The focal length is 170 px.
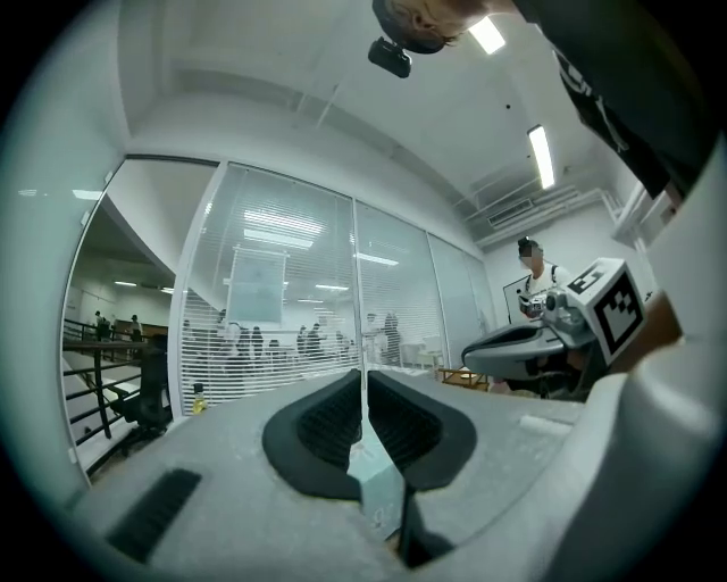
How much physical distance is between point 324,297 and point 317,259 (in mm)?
260

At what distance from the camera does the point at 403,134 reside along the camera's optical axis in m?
1.631

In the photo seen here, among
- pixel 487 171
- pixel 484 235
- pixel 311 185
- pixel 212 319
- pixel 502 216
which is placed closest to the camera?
pixel 212 319

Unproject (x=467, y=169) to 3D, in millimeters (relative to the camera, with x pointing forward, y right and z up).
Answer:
(2063, 1528, 1782)

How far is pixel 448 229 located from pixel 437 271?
944 mm

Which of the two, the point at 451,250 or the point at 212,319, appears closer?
the point at 212,319

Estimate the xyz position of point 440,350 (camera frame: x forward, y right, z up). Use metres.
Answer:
(1.651, 0.774, -0.645)

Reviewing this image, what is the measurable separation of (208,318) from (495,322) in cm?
416.6

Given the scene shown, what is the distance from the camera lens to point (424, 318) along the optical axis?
1605mm

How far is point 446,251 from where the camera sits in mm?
2232

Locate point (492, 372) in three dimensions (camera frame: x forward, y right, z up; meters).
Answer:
(0.131, 0.119, -0.079)

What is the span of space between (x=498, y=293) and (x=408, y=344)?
9.514ft

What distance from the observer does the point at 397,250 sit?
159.5cm

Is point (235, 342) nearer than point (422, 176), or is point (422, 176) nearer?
point (235, 342)

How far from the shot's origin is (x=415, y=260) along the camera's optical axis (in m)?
1.724

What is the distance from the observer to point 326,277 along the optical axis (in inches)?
44.92

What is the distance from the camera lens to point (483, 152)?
173.3cm

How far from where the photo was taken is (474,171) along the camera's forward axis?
81.07 inches

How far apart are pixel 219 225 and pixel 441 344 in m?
2.109

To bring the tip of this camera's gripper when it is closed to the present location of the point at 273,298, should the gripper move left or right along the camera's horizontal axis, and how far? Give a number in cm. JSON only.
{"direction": "left", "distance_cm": 54.1}

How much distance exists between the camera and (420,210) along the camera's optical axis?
2074 mm

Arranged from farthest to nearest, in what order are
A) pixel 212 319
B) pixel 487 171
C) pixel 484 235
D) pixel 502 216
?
pixel 484 235, pixel 502 216, pixel 487 171, pixel 212 319

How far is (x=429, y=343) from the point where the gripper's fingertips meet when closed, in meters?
1.661

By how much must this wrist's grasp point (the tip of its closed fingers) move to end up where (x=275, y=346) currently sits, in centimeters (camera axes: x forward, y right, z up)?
(76.4, -51.0, -26.9)

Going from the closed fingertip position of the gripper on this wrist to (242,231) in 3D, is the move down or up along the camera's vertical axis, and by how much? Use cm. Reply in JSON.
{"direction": "up", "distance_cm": 40.1}

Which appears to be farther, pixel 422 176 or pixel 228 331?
pixel 422 176

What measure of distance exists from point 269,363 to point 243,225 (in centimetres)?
83.0
